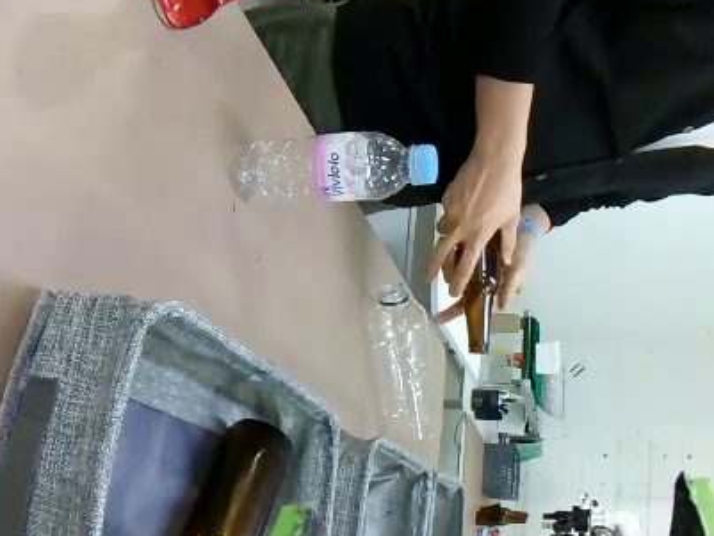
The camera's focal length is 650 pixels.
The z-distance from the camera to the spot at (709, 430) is 311.3 cm.
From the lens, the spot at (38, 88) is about 32.8 cm away.
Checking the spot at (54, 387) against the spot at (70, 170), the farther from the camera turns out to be the spot at (70, 170).
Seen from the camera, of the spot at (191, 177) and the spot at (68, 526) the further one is the spot at (191, 177).
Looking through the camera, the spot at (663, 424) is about 320.8 cm away.
